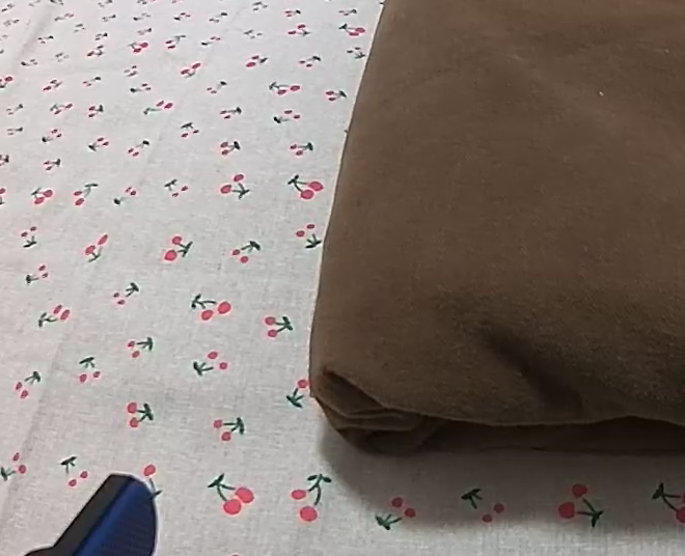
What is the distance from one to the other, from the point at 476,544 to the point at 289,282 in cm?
12.8

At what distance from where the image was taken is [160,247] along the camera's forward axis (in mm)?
283

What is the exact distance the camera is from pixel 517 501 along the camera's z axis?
0.19m

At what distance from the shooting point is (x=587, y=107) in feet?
0.65

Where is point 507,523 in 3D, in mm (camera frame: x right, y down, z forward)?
(51, 78, 188)

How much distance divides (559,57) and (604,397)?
0.13 meters

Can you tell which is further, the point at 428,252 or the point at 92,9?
the point at 92,9

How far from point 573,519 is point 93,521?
152 millimetres

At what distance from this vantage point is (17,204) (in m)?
0.32

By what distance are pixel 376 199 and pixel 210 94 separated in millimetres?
199

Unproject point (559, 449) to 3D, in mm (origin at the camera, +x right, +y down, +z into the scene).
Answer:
(72, 57, 200)

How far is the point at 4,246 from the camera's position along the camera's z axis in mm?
301

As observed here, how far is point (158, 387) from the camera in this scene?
23.7 centimetres

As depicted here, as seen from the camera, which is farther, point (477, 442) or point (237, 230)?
point (237, 230)

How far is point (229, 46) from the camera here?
0.38 metres

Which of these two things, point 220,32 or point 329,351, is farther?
point 220,32

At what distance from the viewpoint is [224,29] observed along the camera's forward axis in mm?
397
